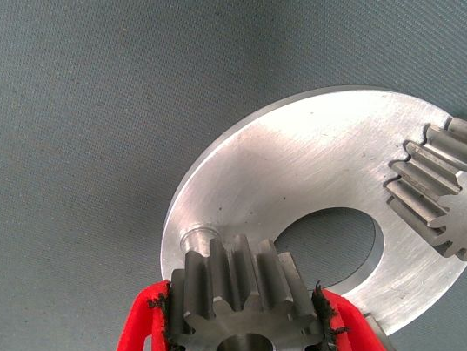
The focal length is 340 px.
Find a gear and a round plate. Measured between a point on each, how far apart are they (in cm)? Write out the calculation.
Gear: at (435, 192), depth ≈ 10.4 cm
Round plate: at (316, 151), depth ≈ 11.9 cm
Offset in the image plane ≈ 3.6 cm
Depth offset = 11.9 - 10.4 = 1.5 cm
Straight-line distance = √(offset in the image plane² + depth offset²) = √(3.6² + 1.5²) = 3.9 cm
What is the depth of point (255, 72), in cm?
11.2
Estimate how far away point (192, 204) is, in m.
0.13
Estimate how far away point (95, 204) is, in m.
0.13
